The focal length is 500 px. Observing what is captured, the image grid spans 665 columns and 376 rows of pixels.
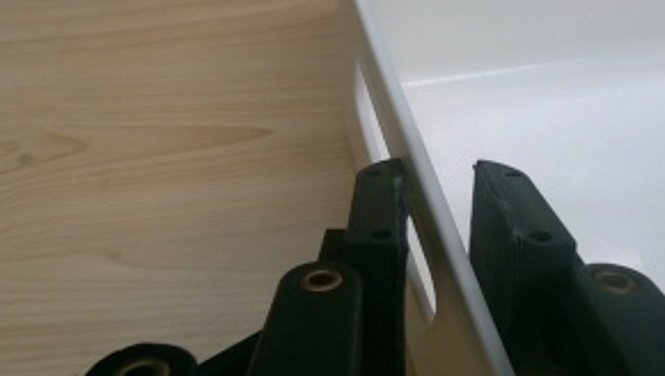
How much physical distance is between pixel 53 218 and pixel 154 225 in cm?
3.6

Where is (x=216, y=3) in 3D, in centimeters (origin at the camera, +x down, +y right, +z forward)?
(-9.2, -5.7, 25.5)

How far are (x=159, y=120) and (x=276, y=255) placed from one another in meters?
0.081

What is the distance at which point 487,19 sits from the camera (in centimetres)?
19.9

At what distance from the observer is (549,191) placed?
188mm

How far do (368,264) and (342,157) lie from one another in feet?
0.420

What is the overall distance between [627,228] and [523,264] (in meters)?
0.137

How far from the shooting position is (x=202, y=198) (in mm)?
193

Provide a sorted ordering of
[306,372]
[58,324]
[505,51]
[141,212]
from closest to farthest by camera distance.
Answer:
[306,372] → [58,324] → [141,212] → [505,51]

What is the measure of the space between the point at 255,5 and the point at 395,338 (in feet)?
0.707

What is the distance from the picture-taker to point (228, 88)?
22.3 cm

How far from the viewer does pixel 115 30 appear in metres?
0.243

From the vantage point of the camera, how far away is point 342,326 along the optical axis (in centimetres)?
6.3

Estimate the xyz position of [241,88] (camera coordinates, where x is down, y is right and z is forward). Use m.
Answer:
(-0.044, -0.039, 0.223)

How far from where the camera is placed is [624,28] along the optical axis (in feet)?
0.702

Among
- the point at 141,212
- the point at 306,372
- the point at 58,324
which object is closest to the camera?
the point at 306,372

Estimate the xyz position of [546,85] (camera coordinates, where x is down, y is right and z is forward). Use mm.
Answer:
(-46, 97, 215)

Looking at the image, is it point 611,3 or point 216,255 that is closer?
point 216,255

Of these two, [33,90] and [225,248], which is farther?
[33,90]

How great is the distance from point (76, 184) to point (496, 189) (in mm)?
167

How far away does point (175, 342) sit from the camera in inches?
6.45

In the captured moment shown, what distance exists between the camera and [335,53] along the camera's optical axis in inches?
9.23

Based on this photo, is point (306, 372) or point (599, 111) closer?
point (306, 372)
